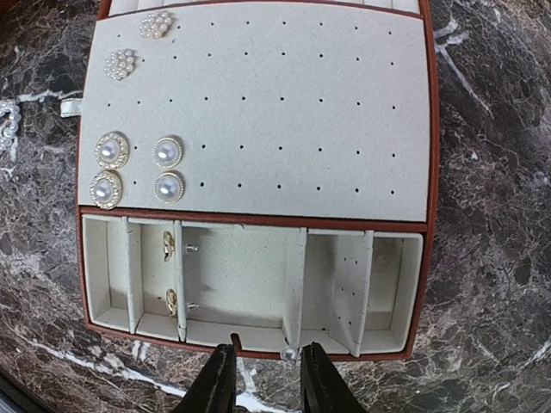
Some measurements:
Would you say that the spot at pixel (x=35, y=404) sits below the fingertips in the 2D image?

Yes.

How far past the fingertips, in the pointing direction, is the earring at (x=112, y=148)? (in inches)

Around 1.7 inches forward.

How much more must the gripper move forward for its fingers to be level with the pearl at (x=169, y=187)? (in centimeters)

The pearl at (x=169, y=187) is 3.8 centimeters ahead.

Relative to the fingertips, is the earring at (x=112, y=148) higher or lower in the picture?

The earring at (x=112, y=148) is higher in the picture.

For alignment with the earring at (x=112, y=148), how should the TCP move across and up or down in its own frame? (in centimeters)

Shift 6.3 centimeters to the left and 6.3 centimeters up.

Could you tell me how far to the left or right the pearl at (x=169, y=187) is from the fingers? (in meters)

0.038 meters to the left, more or less.

